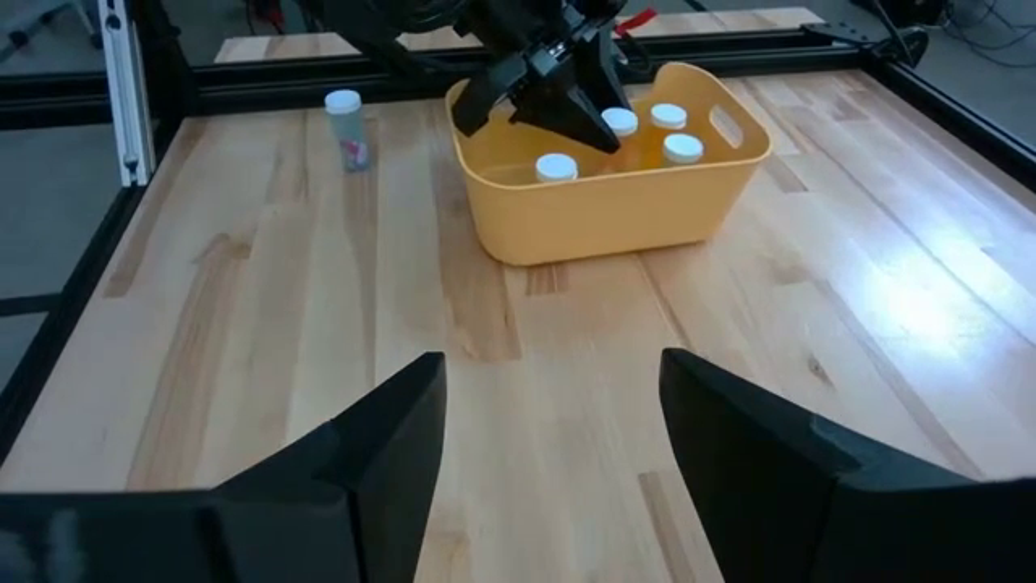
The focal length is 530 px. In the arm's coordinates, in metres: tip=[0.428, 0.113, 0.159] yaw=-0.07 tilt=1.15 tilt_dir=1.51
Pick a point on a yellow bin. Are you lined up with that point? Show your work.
Yellow bin: at (599, 216)
Where the gripper would land, going straight down: below the image
Gap right in the image ≈ 0.038 m
Gap up in the image ≈ 0.200 m
Image right, in the arm's axes = (cos(yaw), sin(yaw)) = (cos(-0.07), sin(-0.07)) = (0.998, -0.070)
Image up, in the arm's axes = (-sin(yaw), cos(yaw)) = (0.070, 0.998)
Move = gap right × image right + gap up × image up = 0.038 × (0.998, -0.070) + 0.200 × (0.070, 0.998) = (0.052, 0.197) m
Target = tip + move = (0.428, 0.113) + (0.052, 0.197) = (0.480, 0.310) m
Length of the move = √(0.052² + 0.197²) = 0.204 m
Lined up (within 0.02 m)? 0.204 ≥ 0.02, so no
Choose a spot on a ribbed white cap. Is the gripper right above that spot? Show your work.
Ribbed white cap: at (343, 102)
Where the gripper would land, going straight down: below the image
Gap right in the image ≈ -0.145 m
Gap up in the image ≈ 0.324 m
Image right, in the arm's axes = (cos(yaw), sin(yaw)) = (cos(-0.07), sin(-0.07)) = (0.998, -0.070)
Image up, in the arm's axes = (-sin(yaw), cos(yaw)) = (0.070, 0.998)
Move = gap right × image right + gap up × image up = -0.145 × (0.998, -0.070) + 0.324 × (0.070, 0.998) = (-0.122, 0.334) m
Target = tip + move = (0.428, 0.113) + (-0.122, 0.334) = (0.306, 0.447) m
Length of the move = √((-0.122)² + 0.334²) = 0.356 m
Lined up (within 0.02 m)? 0.356 ≥ 0.02, so no
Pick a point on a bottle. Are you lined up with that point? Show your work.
Bottle: at (682, 146)
Where the gripper would land, going straight down: below the image
Gap right in the image ≈ 0.098 m
Gap up in the image ≈ 0.252 m
Image right, in the arm's axes = (cos(yaw), sin(yaw)) = (cos(-0.07), sin(-0.07)) = (0.998, -0.070)
Image up, in the arm's axes = (-sin(yaw), cos(yaw)) = (0.070, 0.998)
Move = gap right × image right + gap up × image up = 0.098 × (0.998, -0.070) + 0.252 × (0.070, 0.998) = (0.115, 0.245) m
Target = tip + move = (0.428, 0.113) + (0.115, 0.245) = (0.543, 0.358) m
Length of the move = √(0.115² + 0.245²) = 0.271 m
Lined up (within 0.02 m)? 0.271 ≥ 0.02, so no
